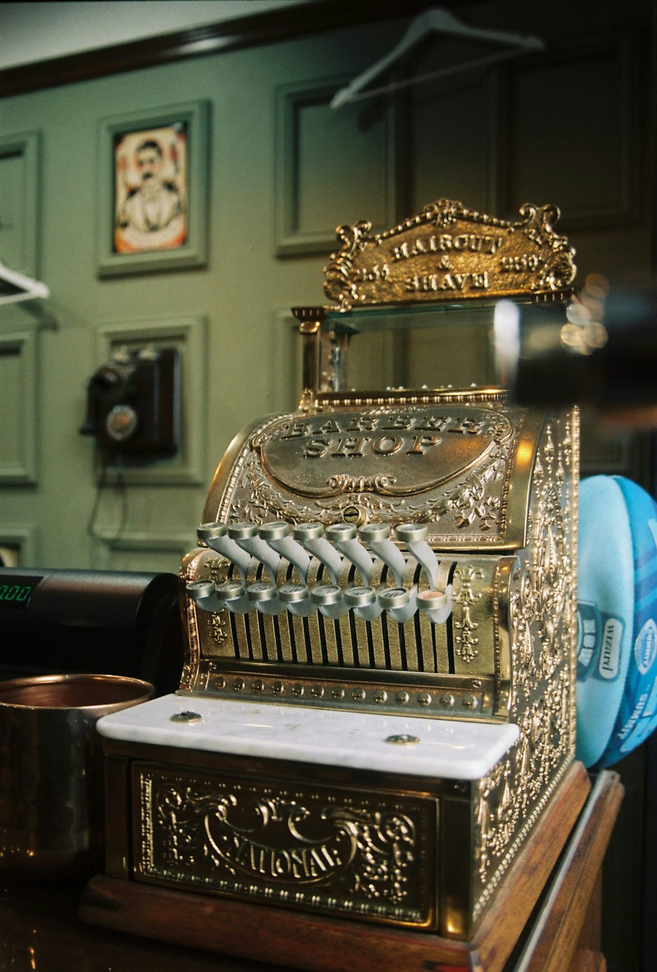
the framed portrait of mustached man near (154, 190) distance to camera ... 104.2 in.
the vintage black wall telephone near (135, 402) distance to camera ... 103.1 in.
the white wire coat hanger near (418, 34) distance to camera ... 92.3 in.
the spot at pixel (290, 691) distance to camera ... 63.0 in.
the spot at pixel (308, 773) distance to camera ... 56.6 in.
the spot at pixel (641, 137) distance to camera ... 86.8 in.
